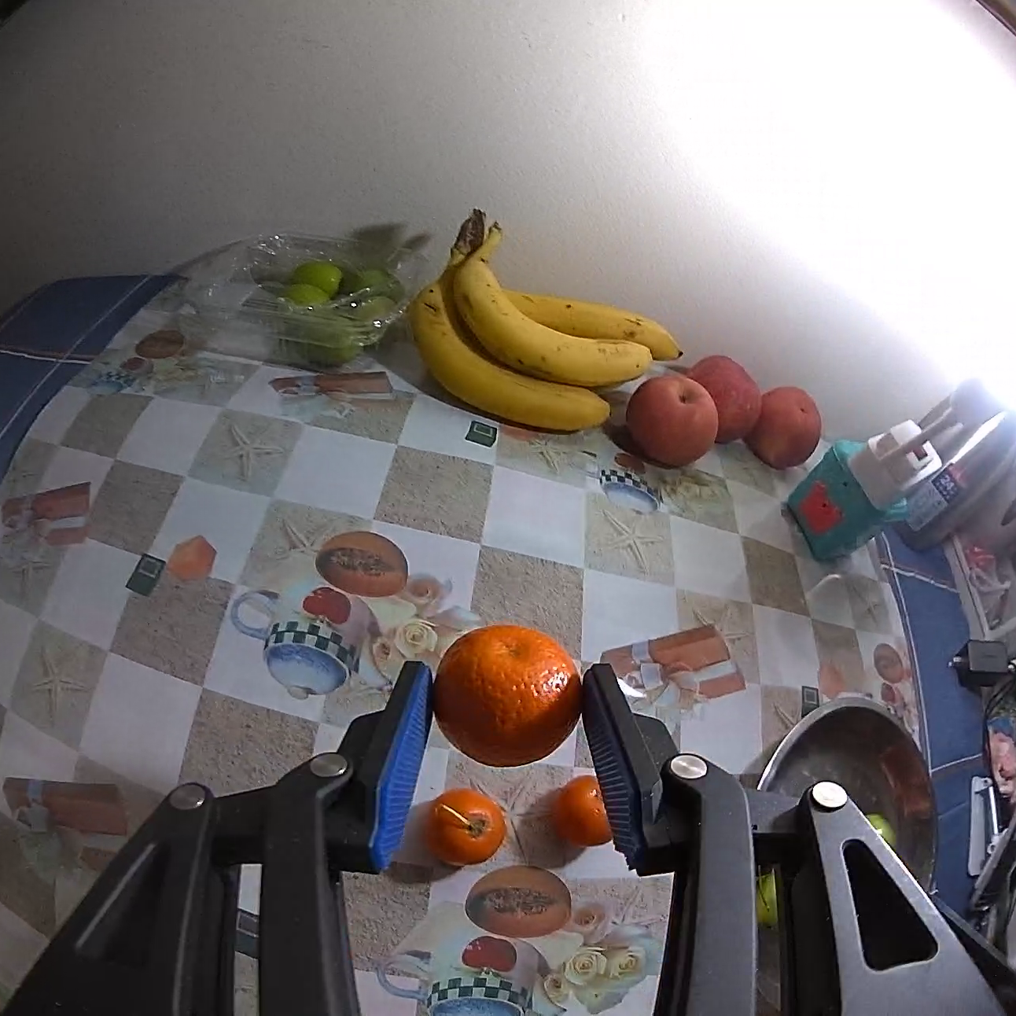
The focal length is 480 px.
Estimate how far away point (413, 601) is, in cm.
26.7
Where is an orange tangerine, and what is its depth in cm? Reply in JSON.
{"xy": [507, 694], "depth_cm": 10.5}
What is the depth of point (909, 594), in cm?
39.1
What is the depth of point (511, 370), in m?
0.341
